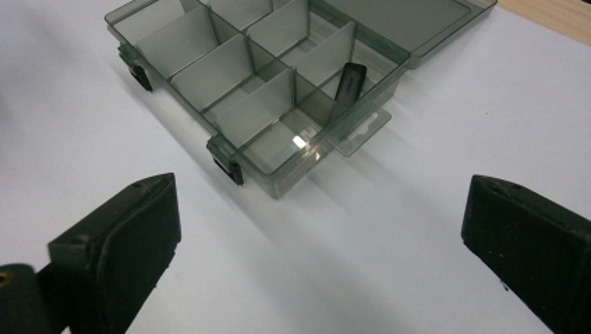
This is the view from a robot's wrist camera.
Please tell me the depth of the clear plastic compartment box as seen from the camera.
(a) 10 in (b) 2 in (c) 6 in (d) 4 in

(a)

